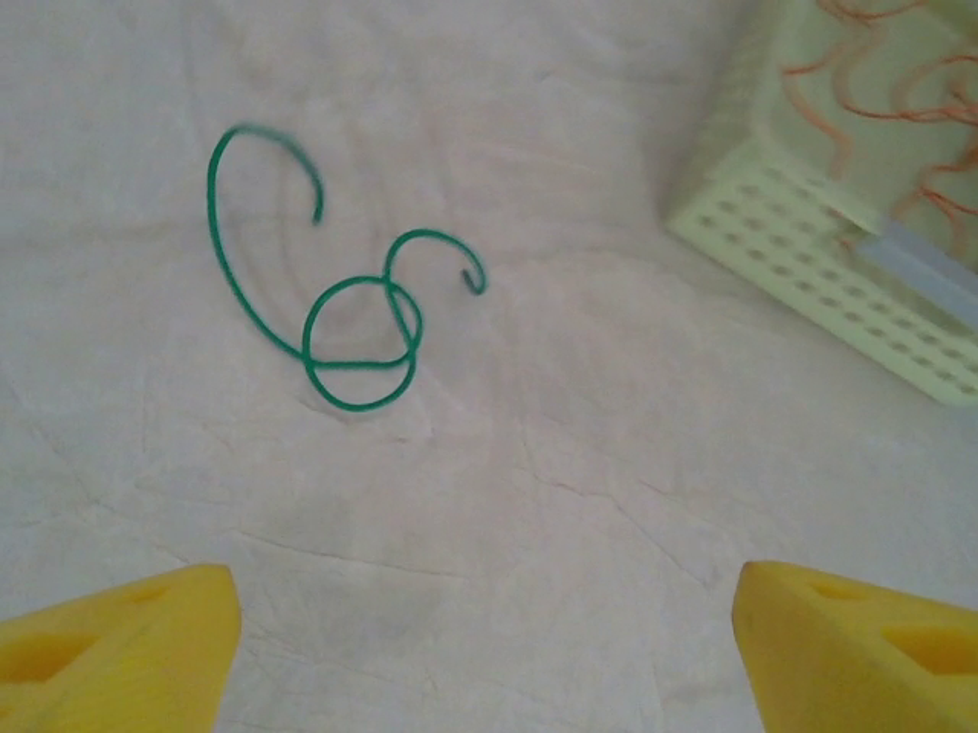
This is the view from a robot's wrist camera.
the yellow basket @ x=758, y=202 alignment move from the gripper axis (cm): right by 12, up by 2
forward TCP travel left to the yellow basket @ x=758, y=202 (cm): 19
